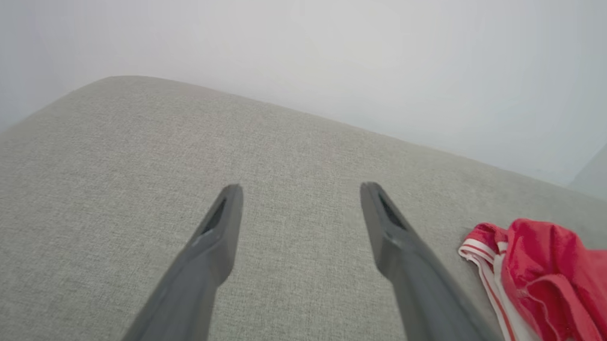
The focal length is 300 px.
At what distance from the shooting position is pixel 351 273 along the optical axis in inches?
9.61

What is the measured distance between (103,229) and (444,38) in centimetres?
60.6

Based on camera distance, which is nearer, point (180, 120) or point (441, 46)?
point (180, 120)

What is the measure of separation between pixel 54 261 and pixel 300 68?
0.50 metres

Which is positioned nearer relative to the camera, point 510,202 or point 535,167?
point 510,202

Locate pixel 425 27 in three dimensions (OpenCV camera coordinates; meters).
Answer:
(0.228, -0.269, 0.532)

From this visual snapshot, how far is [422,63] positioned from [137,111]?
1.679 feet

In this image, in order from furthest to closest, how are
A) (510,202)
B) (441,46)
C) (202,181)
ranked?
(441,46) → (510,202) → (202,181)

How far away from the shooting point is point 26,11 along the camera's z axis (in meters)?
0.56

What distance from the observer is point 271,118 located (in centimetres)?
42.5

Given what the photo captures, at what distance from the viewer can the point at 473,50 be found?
554 mm

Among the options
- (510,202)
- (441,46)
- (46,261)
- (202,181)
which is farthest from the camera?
(441,46)

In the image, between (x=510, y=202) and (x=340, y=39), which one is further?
(x=340, y=39)

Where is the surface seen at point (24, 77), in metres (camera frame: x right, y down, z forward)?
(-0.646, -0.214, 0.647)

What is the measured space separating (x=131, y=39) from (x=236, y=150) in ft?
1.46

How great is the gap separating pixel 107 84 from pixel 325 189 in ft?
1.18

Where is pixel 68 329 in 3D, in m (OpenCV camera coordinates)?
(-0.139, 0.094, 0.176)

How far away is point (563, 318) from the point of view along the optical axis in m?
0.21

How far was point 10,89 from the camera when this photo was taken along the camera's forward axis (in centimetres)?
66.5

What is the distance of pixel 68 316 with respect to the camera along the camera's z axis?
180mm

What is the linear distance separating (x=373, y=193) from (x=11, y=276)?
239mm

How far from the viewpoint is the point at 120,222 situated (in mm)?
234

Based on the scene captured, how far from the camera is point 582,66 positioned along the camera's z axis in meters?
0.56
